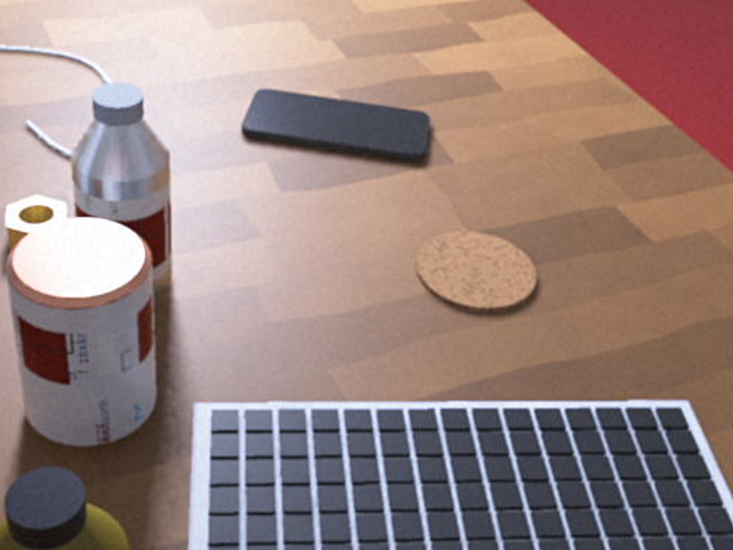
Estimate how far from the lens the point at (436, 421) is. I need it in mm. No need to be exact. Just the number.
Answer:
625
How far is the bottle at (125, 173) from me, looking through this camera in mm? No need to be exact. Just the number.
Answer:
643
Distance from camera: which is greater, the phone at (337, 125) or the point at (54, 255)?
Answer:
phone at (337, 125)
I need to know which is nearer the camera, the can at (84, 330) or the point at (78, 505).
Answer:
point at (78, 505)
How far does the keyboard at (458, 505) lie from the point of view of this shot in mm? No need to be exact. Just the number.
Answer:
583
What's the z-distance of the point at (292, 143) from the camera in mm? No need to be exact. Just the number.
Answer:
870
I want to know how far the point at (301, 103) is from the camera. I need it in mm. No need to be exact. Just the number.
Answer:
909
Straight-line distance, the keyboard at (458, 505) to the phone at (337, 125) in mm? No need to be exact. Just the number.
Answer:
399
